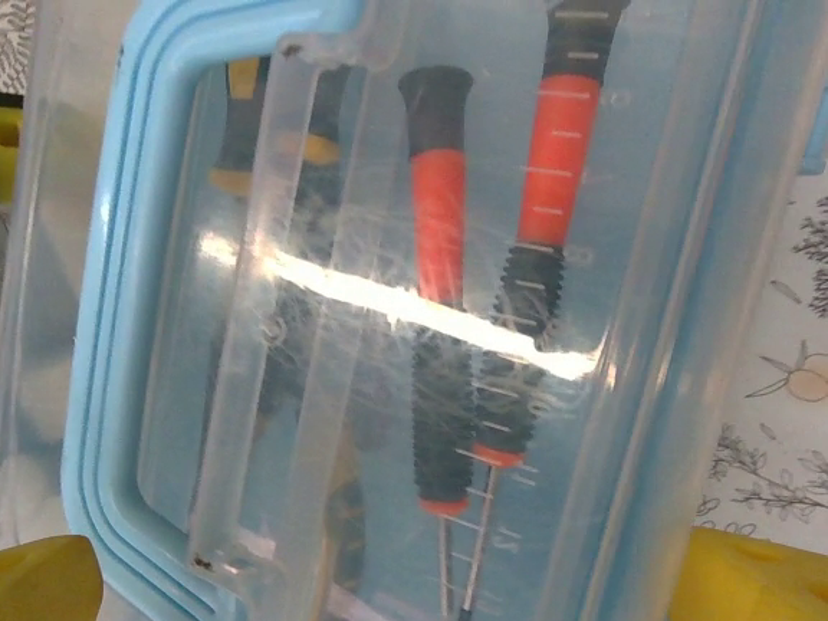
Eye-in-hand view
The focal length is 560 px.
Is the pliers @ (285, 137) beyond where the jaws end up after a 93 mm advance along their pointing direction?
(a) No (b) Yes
a
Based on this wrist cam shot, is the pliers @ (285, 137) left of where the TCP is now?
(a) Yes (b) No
a
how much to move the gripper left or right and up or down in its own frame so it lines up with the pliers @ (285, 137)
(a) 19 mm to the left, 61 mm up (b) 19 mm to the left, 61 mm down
a
